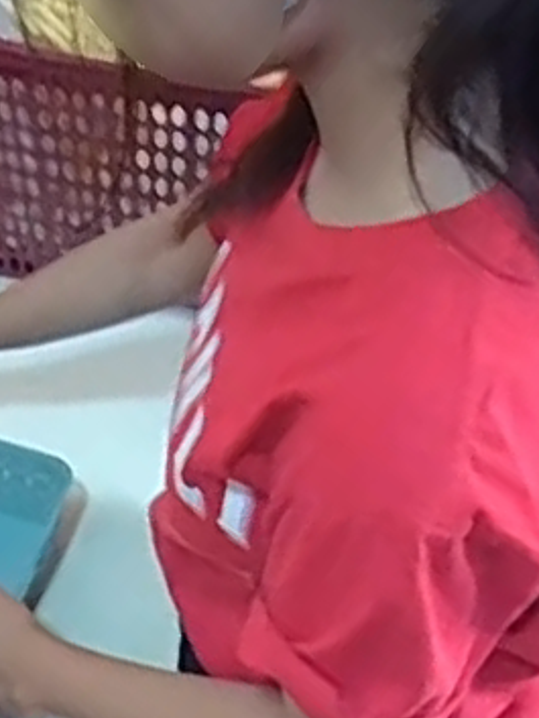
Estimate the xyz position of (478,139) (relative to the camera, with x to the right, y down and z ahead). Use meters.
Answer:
(0.084, -0.088, 0.483)

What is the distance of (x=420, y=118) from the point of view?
1.540 ft

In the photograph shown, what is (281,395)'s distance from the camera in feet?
1.60

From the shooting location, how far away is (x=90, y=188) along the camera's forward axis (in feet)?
3.51

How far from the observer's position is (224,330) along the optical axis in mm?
580

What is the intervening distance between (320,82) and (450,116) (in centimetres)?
5.6

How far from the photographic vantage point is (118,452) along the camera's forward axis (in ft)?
3.54

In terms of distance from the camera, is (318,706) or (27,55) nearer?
(318,706)

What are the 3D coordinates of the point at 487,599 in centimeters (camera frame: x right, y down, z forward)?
(8.8, 9.7, 48.6)

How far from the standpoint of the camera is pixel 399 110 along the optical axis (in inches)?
18.56

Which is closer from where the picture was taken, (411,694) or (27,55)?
(411,694)

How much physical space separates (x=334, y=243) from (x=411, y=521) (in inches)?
5.41

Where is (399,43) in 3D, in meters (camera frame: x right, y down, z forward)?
(0.049, -0.119, 0.455)

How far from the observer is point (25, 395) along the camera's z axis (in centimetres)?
111.7

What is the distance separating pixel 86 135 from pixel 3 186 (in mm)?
120

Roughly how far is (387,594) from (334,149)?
0.19m

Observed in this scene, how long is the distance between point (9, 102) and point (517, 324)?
2.205ft

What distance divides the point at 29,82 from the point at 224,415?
22.21 inches

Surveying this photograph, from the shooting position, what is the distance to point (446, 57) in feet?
1.53

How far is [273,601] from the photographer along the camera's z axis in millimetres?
508
